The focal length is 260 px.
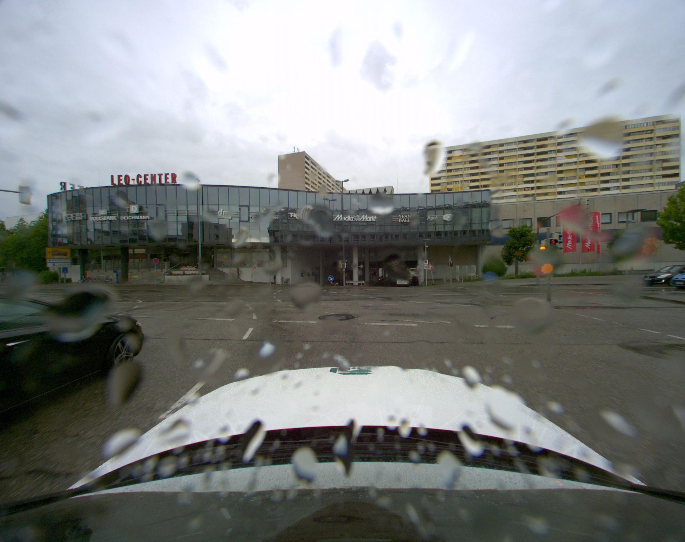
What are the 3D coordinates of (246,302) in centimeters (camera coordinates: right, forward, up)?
(-539, 1374, -176)

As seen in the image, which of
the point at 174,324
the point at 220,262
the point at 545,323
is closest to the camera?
the point at 545,323

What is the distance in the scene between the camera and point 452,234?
116 feet

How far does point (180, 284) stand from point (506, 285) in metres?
34.3

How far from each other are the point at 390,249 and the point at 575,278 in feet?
84.3

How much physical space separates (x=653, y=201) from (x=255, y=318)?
174 ft

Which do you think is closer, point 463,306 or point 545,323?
point 545,323

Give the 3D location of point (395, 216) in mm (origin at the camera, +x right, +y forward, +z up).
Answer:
(6801, 36033, 7388)

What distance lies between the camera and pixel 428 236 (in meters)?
33.6

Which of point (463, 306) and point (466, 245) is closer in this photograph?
point (463, 306)

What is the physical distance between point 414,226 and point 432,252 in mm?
9449

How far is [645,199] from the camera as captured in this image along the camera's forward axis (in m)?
35.1

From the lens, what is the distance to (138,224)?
26.4 meters

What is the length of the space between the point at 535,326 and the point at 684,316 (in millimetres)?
4915

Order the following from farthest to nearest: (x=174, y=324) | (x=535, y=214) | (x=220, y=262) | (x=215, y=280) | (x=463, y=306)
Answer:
(x=535, y=214) → (x=220, y=262) → (x=215, y=280) → (x=463, y=306) → (x=174, y=324)

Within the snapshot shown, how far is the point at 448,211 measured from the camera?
35727 mm

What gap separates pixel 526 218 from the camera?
3949cm

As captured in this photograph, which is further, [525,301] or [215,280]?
[215,280]

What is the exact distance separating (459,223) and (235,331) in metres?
35.1

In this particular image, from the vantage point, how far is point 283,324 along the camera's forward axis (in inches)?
296

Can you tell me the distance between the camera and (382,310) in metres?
9.60

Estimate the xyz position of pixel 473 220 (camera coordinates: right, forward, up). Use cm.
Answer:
(1724, 3507, 668)

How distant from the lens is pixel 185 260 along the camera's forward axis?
37.2 m
